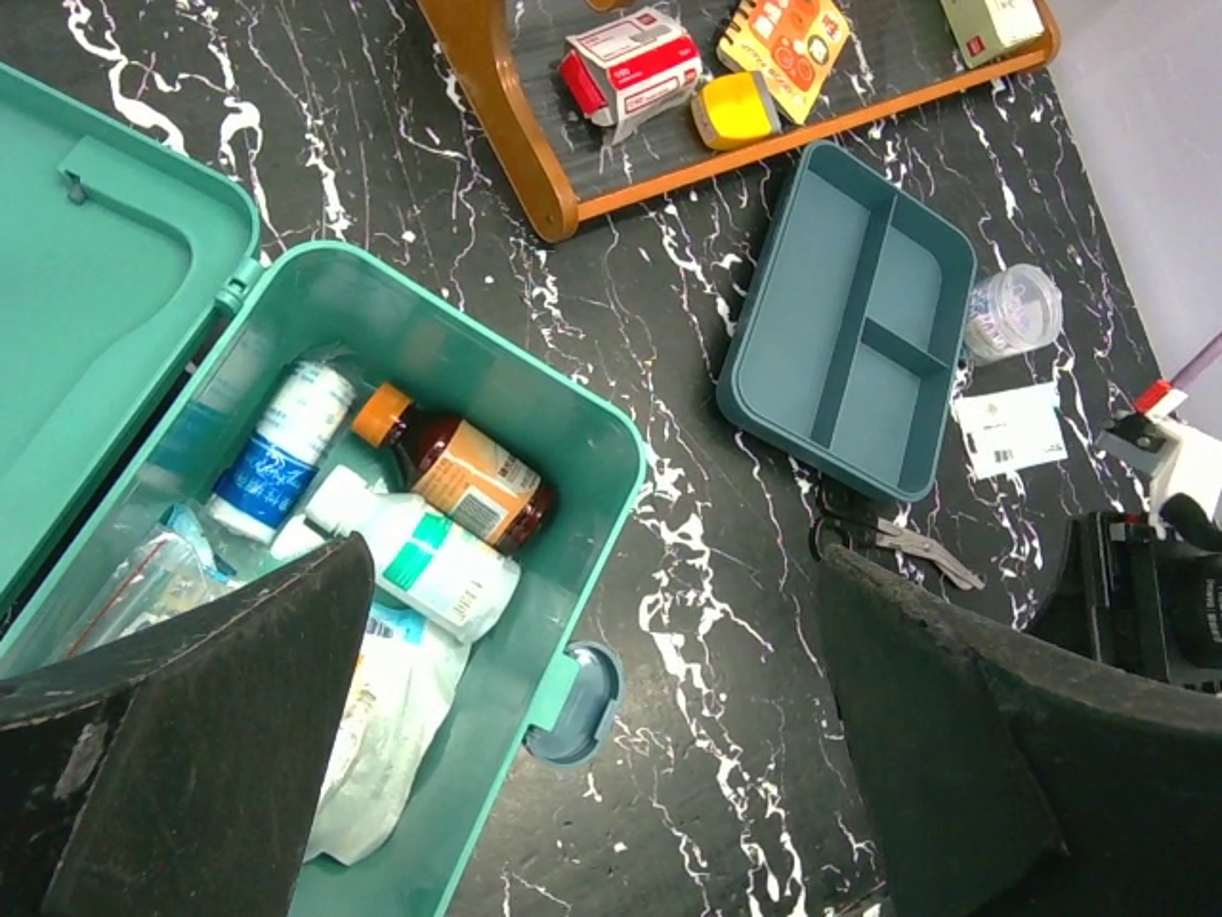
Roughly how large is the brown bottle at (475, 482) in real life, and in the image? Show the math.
Real size ≈ 9.9 cm
Edges: (366, 401), (536, 528)
Size in pixels = √((536 − 366)² + (528 − 401)²) = 212 px
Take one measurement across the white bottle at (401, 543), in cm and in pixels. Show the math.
Real size ≈ 9.8 cm
Edges: (321, 487), (501, 613)
Size in pixels = √((501 − 321)² + (613 − 487)²) = 220 px
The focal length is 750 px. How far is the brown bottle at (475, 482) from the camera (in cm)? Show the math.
Depth = focal length × real size ÷ size in pixels = 750 × 9.9 ÷ 212 = 35.0 cm
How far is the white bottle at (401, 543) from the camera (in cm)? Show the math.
Depth = focal length × real size ÷ size in pixels = 750 × 9.8 ÷ 220 = 33.4 cm
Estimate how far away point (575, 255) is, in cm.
44.4
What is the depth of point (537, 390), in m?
0.31
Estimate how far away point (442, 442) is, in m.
0.35
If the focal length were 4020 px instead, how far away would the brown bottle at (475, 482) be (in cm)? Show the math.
Depth = focal length × real size ÷ size in pixels = 4020 × 9.9 ÷ 212 = 187.7 cm
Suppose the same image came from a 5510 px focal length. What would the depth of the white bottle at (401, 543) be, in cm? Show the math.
Depth = focal length × real size ÷ size in pixels = 5510 × 9.8 ÷ 220 = 245.4 cm
